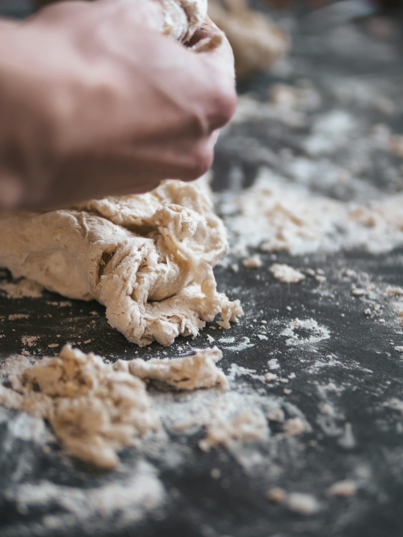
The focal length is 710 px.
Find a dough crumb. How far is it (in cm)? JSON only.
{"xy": [180, 370], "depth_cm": 34.0}
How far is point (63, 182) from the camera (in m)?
0.29
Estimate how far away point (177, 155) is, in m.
0.32
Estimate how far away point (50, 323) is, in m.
0.38
